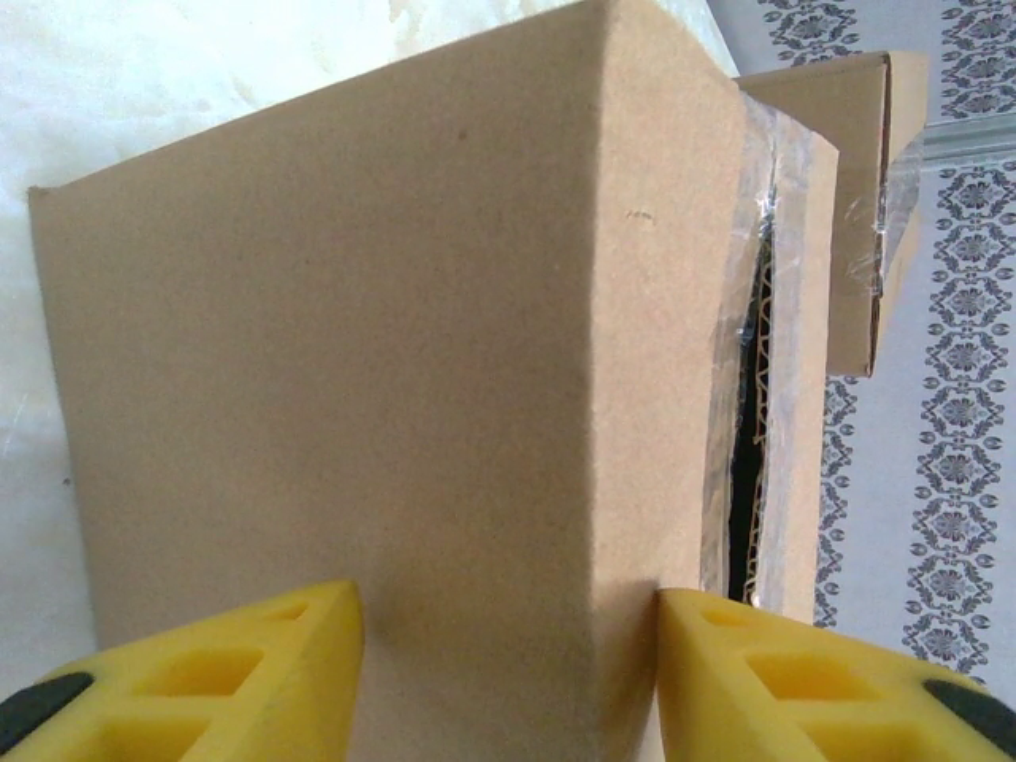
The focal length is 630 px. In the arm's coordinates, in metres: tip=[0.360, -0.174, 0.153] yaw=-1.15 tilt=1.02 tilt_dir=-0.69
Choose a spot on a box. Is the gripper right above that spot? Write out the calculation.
Box: at (862, 102)
Where the gripper would land: (502, 614)
Error right in the image ≈ 0.208 m
Error up in the image ≈ 0.136 m
Image right, in the arm's axes = (cos(yaw), sin(yaw)) = (cos(-1.15), sin(-1.15)) = (0.408, -0.913)
Image up, in the arm's axes = (-sin(yaw), cos(yaw)) = (0.913, 0.408)
Move = error right · image right + error up · image up = 0.208 · (0.408, -0.913) + 0.136 · (0.913, 0.408) = (0.209, -0.134) m
Goal = tip + move = (0.360, -0.174) + (0.209, -0.134) = (0.569, -0.308) m
Distance to move = √(0.209² + (-0.134)²) = 0.248 m
Lined up (within 0.02 m)? 0.248 ≥ 0.02, so no
